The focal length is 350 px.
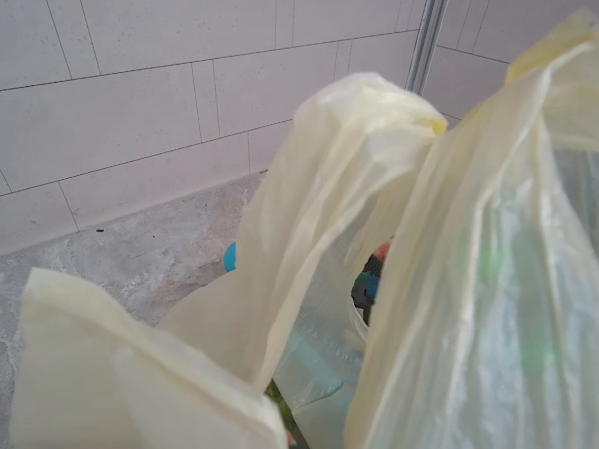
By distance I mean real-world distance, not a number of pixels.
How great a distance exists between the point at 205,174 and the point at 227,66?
173mm

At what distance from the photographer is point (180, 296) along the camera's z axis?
41.3 cm

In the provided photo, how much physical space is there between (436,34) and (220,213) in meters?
0.595

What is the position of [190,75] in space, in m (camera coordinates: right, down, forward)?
(-0.168, -0.209, 0.535)

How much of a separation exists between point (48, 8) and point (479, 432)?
541mm

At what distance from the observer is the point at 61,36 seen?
42.2cm

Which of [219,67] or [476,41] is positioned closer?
[219,67]

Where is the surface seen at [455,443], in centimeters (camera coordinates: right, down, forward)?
(2.7, 3.6, 5.9)

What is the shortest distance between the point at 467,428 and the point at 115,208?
1.918ft

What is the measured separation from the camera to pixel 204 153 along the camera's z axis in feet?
1.997

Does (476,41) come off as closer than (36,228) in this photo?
No

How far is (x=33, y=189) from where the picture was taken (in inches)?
18.65

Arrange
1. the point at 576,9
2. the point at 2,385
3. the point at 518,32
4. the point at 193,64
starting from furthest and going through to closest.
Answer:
the point at 518,32 → the point at 576,9 → the point at 193,64 → the point at 2,385

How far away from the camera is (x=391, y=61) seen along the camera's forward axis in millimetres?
776

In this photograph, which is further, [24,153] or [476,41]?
[476,41]

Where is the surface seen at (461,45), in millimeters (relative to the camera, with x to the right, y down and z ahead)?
(326, -335, 747)

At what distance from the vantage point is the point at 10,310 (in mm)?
386

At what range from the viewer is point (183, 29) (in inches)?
19.66

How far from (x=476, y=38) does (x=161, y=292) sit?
0.732m

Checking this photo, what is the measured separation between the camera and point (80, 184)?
1.671 feet

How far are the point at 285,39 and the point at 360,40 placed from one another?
0.572ft

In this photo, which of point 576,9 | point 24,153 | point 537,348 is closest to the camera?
point 537,348

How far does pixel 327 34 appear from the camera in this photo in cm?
64.9
